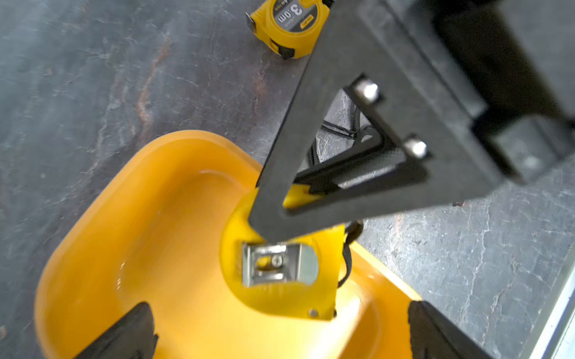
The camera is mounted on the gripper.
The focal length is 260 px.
What's the 3D distance the yellow tape measure at (281, 269) to the spot at pixel (66, 327) (millimetres)?

153

Roughly how far is the spot at pixel (454, 89) from the spot at pixel (176, 135) in the actual scene (millimetres)?

160

How far from the camera would you say the spot at pixel (168, 73) is (millimetres)?

245

how far is the spot at pixel (168, 73) from the spot at pixel (29, 329) in real life
Report lengths in millimetres.

236

Which is closer: the spot at pixel (29, 329), the yellow tape measure at (281, 269)?

yellow tape measure at (281, 269)

